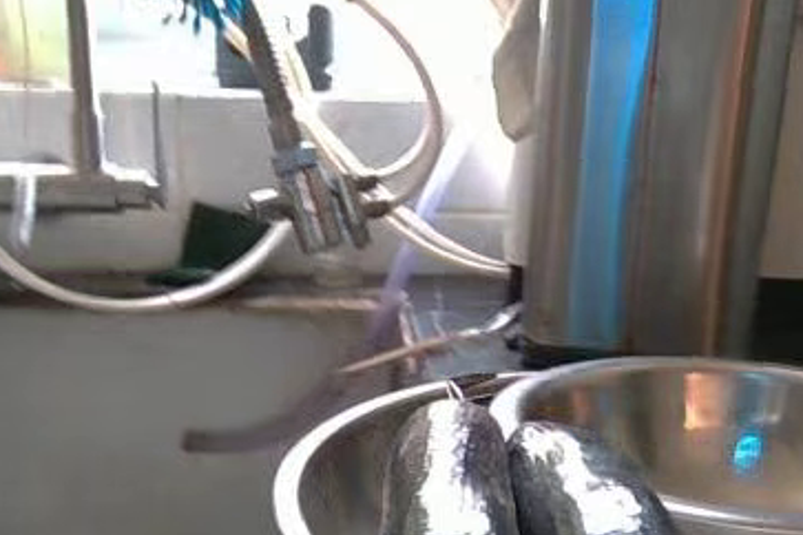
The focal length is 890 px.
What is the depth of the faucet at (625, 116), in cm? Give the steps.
True size ~ 10.5 cm
Edge pixels: (539, 110), (778, 127)
Size in the image = sqrt((778 - 539)**2 + (127 - 110)**2) = 240 px
Distance = focal length * true size / size in the image = 890 * 10.5 / 240 = 38.9 cm
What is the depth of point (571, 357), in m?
0.42
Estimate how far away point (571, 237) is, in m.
0.41
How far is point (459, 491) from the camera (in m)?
0.07
